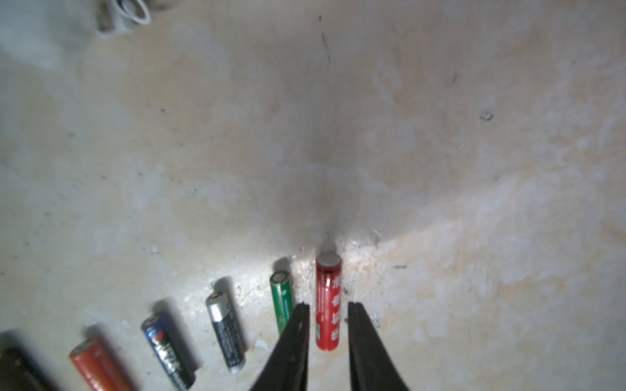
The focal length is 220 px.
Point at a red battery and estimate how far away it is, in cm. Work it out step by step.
Position in the image: (329, 261)
Opposite edges: (328, 252), (328, 350)
Apparent span = 350 - 252 = 98 px
True span ≈ 4.9 cm
Distance from the camera = focal length × true span / apparent span = 220 × 4.9 / 98 = 11.0 cm
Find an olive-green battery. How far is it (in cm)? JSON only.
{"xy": [279, 280], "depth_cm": 10.9}
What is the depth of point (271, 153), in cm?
10.2
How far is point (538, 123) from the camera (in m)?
0.12
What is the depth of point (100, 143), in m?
0.09
